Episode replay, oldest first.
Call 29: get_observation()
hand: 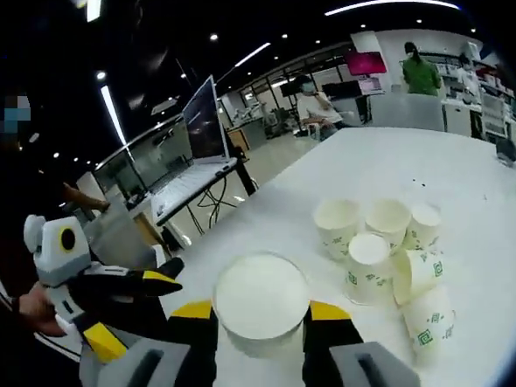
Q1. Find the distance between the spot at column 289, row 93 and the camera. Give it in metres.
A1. 3.72 m from the camera.

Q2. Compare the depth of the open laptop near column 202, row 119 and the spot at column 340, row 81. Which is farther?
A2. the spot at column 340, row 81

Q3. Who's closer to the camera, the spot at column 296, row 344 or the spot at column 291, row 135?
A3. Pretty sure it's the spot at column 296, row 344.

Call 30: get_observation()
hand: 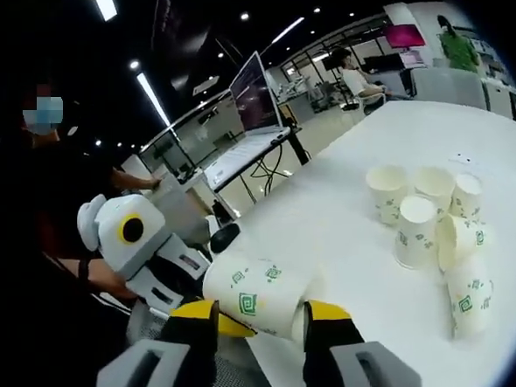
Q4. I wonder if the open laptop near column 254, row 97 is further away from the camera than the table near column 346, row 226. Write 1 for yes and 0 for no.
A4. 1

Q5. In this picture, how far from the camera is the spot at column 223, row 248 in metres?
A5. Around 0.47 m.

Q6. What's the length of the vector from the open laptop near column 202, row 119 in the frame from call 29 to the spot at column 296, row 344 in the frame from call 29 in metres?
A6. Approximately 0.59 m.

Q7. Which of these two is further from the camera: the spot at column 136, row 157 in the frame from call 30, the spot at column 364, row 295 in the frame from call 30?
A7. The spot at column 136, row 157 in the frame from call 30 is the more distant one.

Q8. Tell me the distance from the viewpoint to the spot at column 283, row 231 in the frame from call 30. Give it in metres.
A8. Maybe 0.40 m.

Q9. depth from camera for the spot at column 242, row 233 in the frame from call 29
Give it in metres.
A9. The camera is 0.46 m from the spot at column 242, row 233 in the frame from call 29.

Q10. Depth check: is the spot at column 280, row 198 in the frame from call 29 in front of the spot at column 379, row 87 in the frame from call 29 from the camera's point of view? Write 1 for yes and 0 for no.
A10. 1

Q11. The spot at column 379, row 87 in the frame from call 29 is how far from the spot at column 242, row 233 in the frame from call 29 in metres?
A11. About 2.80 m apart.

